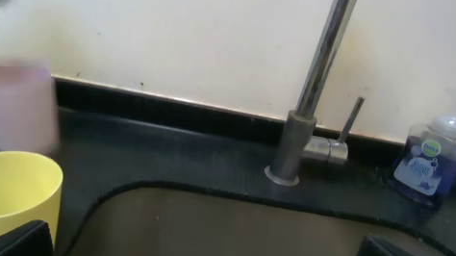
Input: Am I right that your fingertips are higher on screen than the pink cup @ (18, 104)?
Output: no
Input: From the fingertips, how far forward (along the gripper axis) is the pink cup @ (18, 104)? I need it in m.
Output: about 0.223 m
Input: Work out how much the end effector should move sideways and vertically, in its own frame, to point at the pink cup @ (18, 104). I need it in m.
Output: left by 0.195 m; down by 0.052 m
